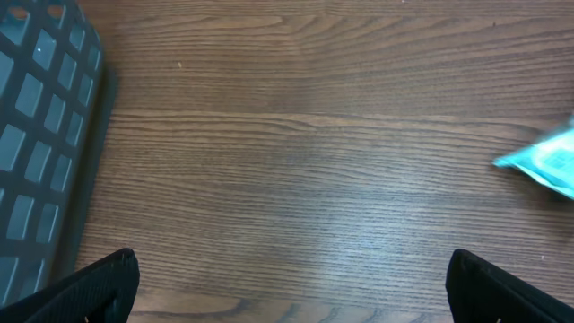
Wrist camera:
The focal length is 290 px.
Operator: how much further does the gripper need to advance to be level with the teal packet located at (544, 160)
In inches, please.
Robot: Still 4.8in.
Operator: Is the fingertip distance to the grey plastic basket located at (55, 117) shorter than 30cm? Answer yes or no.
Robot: yes
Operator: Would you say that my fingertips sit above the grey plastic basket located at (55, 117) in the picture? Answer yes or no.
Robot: No.
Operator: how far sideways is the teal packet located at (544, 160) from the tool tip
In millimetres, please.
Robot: Just about 190mm to the right.
